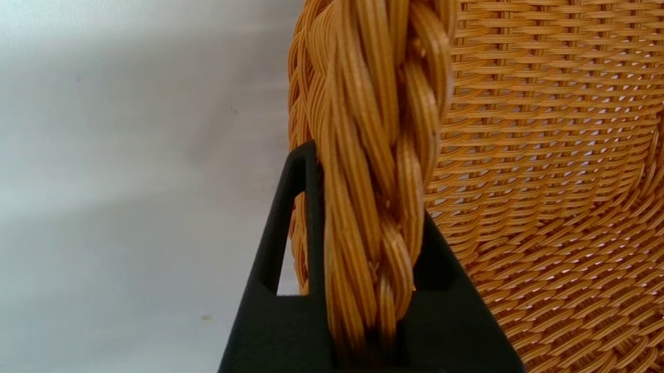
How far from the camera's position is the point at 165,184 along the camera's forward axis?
6.42 inches

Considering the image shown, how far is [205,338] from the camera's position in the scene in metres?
0.194

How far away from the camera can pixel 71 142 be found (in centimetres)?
14.2

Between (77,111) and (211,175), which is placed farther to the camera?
(211,175)

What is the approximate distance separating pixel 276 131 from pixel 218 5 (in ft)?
0.172

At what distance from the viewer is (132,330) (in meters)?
0.174

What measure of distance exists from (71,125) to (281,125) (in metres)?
0.077

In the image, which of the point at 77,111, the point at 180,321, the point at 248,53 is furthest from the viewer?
the point at 180,321

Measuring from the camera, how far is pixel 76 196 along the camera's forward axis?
0.148 meters

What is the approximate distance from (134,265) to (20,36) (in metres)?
0.087

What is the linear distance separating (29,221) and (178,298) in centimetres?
6.4

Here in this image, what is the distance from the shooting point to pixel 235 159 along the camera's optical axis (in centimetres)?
17.5

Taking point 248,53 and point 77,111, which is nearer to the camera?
point 77,111

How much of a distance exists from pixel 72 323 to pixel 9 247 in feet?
0.124

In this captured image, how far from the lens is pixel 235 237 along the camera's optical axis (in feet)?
0.610

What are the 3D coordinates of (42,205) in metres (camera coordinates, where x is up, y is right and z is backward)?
(-0.006, -0.097, -0.143)

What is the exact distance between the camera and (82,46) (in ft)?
0.443

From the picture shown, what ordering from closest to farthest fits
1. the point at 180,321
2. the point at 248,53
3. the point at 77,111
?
the point at 77,111
the point at 248,53
the point at 180,321

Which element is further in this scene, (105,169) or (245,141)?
(245,141)

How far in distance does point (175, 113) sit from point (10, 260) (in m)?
0.074

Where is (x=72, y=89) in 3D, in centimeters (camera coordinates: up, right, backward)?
(3.1, -8.4, -13.7)

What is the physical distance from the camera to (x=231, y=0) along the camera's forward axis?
0.508ft

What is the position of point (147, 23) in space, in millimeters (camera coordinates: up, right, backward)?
(54, -62, -143)
